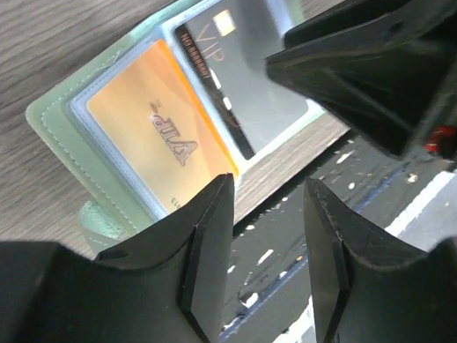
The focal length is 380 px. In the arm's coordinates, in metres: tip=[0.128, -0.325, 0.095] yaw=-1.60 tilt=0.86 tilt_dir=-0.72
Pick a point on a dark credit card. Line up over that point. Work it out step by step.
Dark credit card: pixel (228, 39)
Where the gripper would land: (192, 147)
Error right in the picture ≈ 0.021 m
Error up in the picture ≈ 0.055 m
Picture right, in the arm's axes = (cos(yaw), sin(yaw)) = (cos(-1.60), sin(-1.60)) = (-0.029, -1.000)
Picture up, in the arm's axes = (-sin(yaw), cos(yaw)) = (1.000, -0.029)
Move = error right × picture right + error up × picture up = 0.021 × (-0.029, -1.000) + 0.055 × (1.000, -0.029) = (0.054, -0.023) m
New position = tip + move = (0.128, -0.325) + (0.054, -0.023) = (0.182, -0.348) m
Length of the move = √(0.054² + (-0.023)²) = 0.059 m
Lined up before the move (within 0.02 m)? 0.059 ≥ 0.02, so no
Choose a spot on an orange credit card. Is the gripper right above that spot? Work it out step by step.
Orange credit card: pixel (148, 112)
Where the gripper would land: (192, 147)
Error right in the picture ≈ -0.022 m
Error up in the picture ≈ 0.020 m
Picture right, in the arm's axes = (cos(yaw), sin(yaw)) = (cos(-1.60), sin(-1.60)) = (-0.029, -1.000)
Picture up, in the arm's axes = (-sin(yaw), cos(yaw)) = (1.000, -0.029)
Move = error right × picture right + error up × picture up = -0.022 × (-0.029, -1.000) + 0.020 × (1.000, -0.029) = (0.021, 0.021) m
New position = tip + move = (0.128, -0.325) + (0.021, 0.021) = (0.149, -0.304) m
Length of the move = √(0.021² + 0.021²) = 0.030 m
Lined up (within 0.02 m)? 0.030 ≥ 0.02, so no
